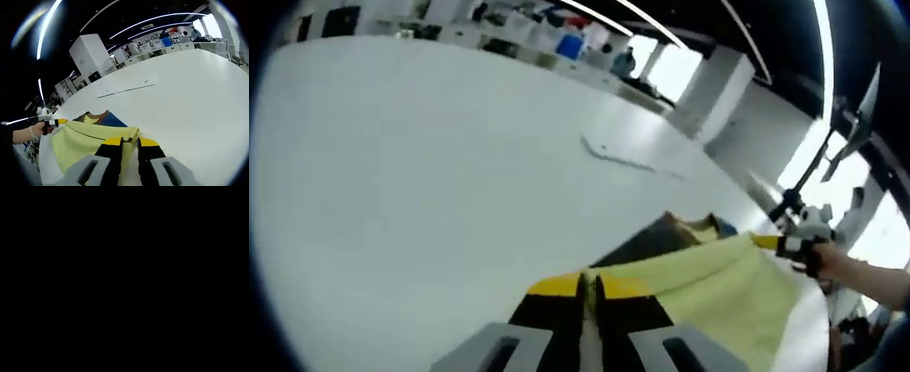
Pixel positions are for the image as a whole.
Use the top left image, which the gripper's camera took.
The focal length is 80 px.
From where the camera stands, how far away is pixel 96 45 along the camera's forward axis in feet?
8.192

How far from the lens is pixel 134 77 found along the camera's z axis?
16.33 inches

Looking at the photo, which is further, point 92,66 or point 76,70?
point 76,70

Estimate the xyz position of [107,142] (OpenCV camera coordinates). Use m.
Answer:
(-0.025, 0.052, 0.086)

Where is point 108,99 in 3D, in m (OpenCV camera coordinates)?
(-0.083, 0.003, 0.329)

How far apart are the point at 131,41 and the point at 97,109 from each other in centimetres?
688.0

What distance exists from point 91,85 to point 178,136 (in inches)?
42.09

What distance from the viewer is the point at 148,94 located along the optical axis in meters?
0.230

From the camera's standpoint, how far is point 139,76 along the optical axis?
38.9 cm

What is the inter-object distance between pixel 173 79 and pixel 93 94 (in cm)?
49.9

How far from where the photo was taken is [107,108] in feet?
0.882

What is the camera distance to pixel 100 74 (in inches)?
102.22

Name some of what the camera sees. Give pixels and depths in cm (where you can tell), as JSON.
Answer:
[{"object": "pale yellow garment", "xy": [79, 141]}, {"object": "white table", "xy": [194, 97], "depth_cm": 13.6}, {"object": "tall white block", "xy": [89, 57], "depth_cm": 232.7}, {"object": "thin grey strip", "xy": [126, 89], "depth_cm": 32.2}]

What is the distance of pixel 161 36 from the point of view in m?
3.793

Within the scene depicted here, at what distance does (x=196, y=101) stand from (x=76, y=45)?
3.553 metres

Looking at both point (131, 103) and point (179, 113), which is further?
point (131, 103)

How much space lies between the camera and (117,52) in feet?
6.912

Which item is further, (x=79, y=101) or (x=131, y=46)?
(x=131, y=46)
